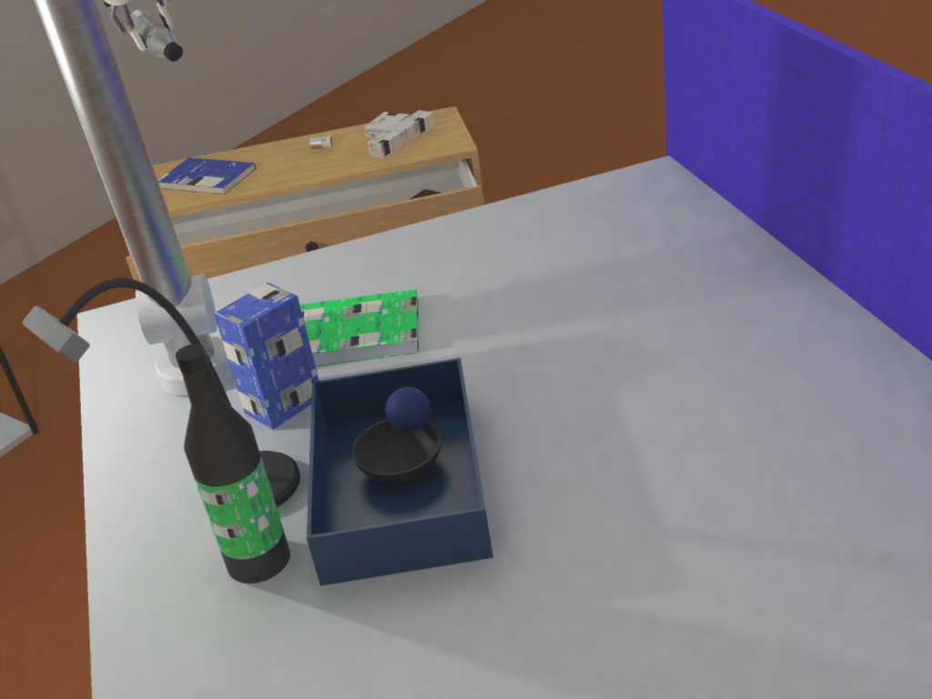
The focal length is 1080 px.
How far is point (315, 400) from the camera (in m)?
1.407
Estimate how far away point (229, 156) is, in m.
2.604
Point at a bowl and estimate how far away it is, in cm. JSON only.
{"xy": [396, 451], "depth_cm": 140.3}
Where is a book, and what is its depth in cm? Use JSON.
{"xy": [362, 327], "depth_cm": 163.2}
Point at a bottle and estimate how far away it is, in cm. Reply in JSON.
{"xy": [157, 35], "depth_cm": 181.5}
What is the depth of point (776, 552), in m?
1.187
